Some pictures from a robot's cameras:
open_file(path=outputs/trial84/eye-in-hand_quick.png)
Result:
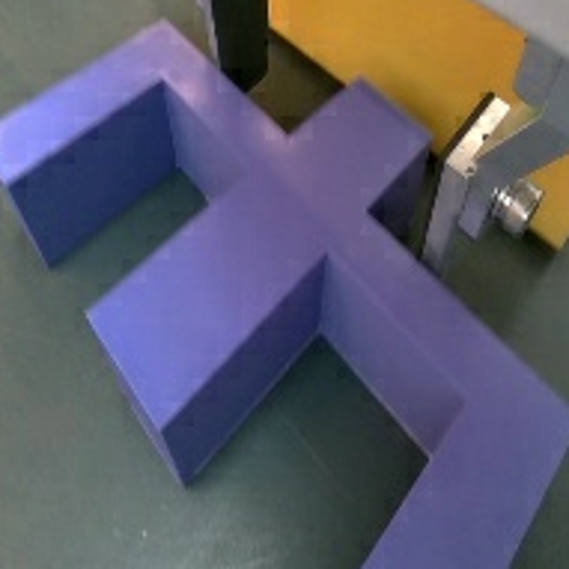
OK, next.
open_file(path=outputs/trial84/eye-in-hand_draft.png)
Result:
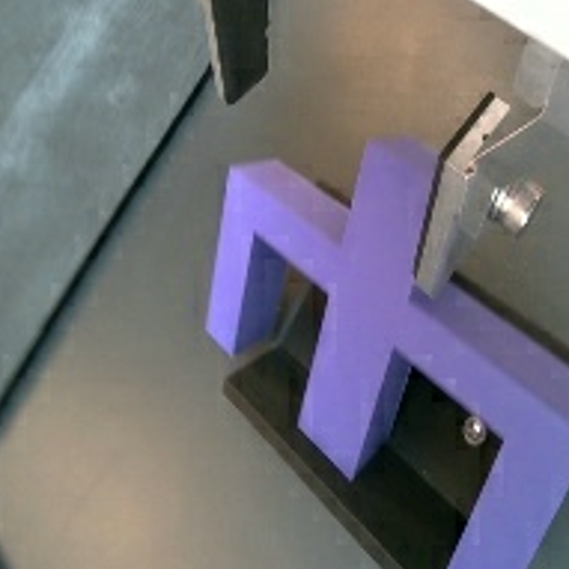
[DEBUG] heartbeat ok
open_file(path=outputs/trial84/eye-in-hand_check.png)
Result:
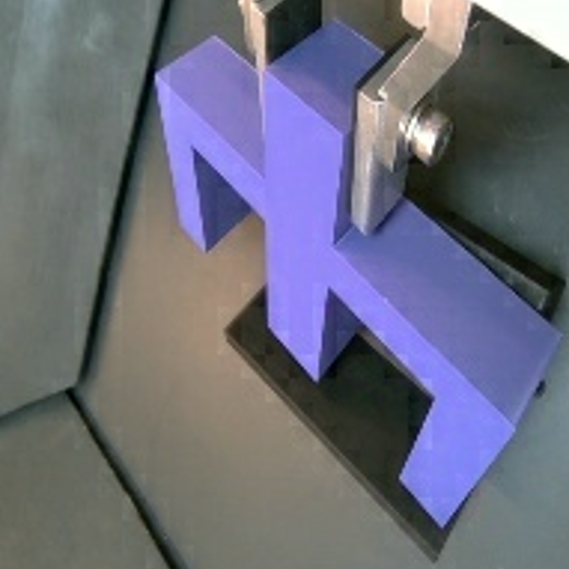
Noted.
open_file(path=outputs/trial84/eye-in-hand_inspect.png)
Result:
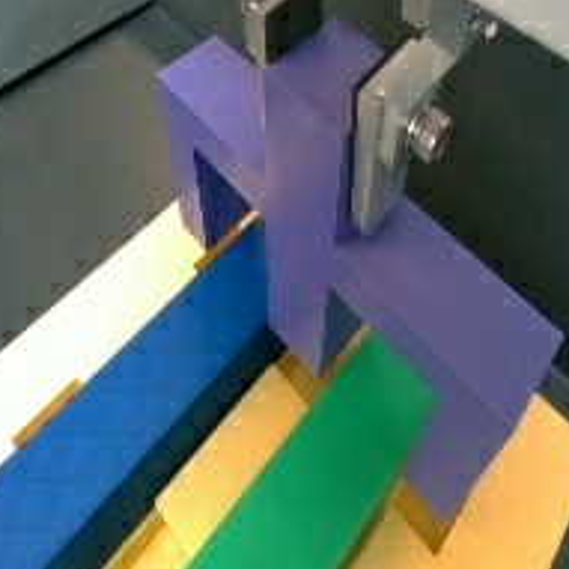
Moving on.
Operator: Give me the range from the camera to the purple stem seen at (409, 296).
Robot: 0.138 m
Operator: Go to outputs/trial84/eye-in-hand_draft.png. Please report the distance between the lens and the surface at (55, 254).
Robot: 0.310 m
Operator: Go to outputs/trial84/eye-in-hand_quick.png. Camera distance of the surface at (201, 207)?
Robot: 0.166 m
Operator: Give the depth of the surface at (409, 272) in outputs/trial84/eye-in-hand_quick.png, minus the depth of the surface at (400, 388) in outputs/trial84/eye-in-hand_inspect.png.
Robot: -0.075 m
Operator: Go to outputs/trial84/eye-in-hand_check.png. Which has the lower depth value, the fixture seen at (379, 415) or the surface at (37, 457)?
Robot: the fixture seen at (379, 415)
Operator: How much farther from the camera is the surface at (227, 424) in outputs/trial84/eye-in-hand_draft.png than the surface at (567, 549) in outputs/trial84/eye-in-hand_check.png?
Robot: 0.078 m
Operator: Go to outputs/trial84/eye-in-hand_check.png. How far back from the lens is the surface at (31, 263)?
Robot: 0.342 m
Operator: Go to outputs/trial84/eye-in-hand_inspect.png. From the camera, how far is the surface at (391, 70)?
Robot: 0.114 m
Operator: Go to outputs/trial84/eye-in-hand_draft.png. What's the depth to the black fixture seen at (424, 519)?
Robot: 0.190 m
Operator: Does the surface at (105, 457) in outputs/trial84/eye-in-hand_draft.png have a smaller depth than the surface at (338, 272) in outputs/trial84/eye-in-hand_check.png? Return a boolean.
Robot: false
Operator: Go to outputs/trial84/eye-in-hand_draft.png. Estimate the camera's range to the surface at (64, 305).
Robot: 0.323 m
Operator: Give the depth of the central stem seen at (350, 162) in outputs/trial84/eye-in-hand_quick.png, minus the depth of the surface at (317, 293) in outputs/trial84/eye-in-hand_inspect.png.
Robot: -0.031 m
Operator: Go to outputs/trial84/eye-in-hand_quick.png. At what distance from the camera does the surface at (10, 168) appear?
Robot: 0.132 m
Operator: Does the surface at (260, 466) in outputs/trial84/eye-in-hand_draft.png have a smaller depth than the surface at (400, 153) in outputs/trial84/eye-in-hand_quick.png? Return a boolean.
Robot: false
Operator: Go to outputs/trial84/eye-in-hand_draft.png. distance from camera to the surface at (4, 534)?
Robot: 0.288 m
